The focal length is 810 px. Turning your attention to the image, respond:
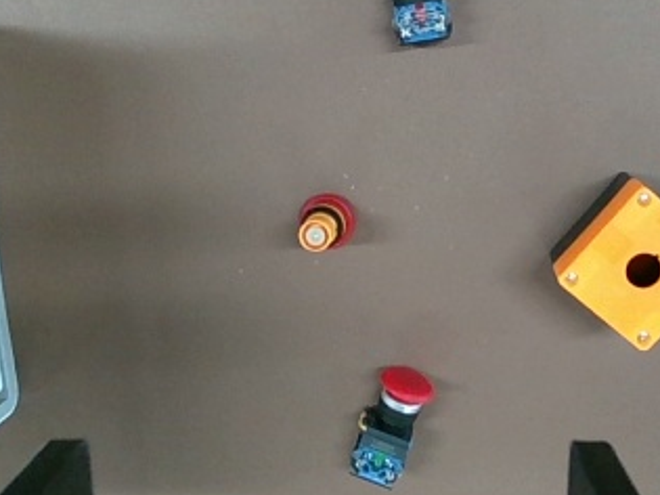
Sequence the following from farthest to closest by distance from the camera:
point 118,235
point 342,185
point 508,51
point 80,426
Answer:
point 80,426 > point 118,235 > point 342,185 > point 508,51

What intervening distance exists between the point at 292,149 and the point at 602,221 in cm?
20.9

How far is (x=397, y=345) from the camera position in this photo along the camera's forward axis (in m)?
0.572

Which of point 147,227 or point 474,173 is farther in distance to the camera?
point 147,227

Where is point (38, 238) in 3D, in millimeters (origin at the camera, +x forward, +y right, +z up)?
(597, -206, 8)

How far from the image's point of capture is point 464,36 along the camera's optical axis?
0.513 metres

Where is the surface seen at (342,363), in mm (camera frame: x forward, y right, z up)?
(583, 10, -81)

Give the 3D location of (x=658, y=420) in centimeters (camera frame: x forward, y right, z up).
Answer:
(55.5, 22.9, -12.0)

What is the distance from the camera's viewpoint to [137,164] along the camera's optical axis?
571mm

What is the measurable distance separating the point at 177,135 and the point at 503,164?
0.222 metres

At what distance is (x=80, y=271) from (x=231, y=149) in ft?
0.472

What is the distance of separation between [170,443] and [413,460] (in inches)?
7.06

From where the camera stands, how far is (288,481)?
2.007 ft

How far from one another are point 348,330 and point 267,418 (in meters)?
0.091

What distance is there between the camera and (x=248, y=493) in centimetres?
62.0

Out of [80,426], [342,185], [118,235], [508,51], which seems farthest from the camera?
[80,426]

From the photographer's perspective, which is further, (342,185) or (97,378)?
(97,378)

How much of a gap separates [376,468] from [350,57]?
0.916ft

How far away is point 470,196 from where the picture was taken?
1.766 feet

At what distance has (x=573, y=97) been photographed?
0.512m

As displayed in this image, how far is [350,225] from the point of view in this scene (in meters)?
0.549

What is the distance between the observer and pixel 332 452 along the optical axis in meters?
0.600

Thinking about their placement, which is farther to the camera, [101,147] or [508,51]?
[101,147]
